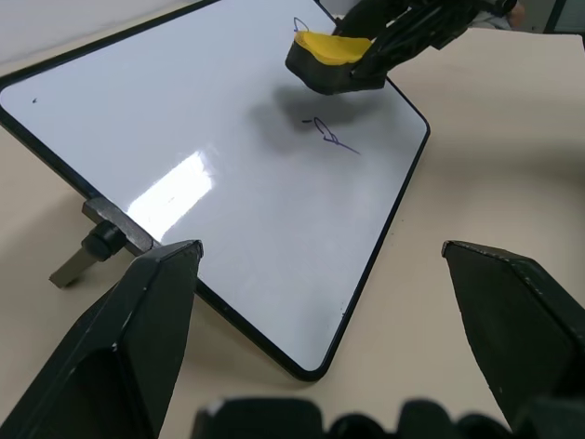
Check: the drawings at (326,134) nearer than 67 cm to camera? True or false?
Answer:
True
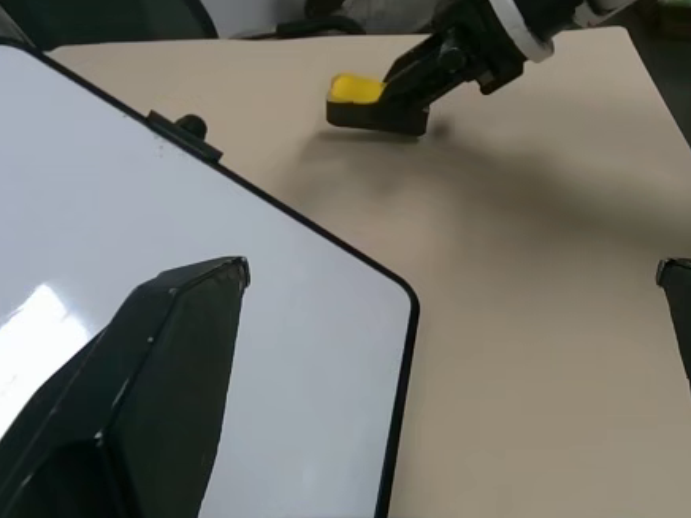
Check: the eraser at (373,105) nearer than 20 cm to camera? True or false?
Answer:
False
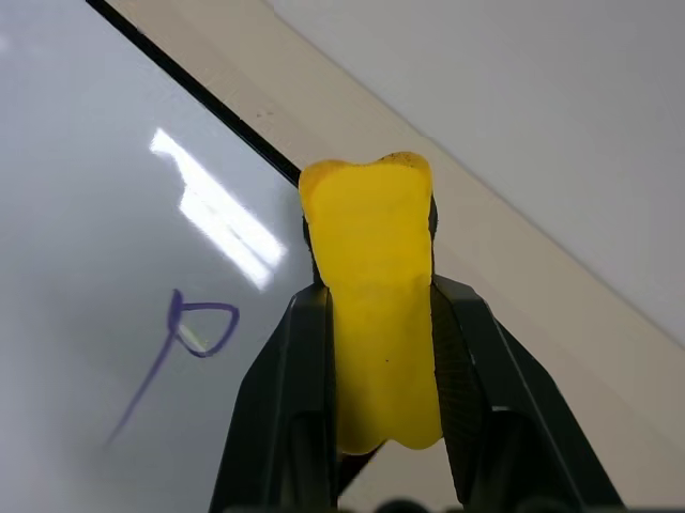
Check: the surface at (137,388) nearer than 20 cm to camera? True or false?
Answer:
True
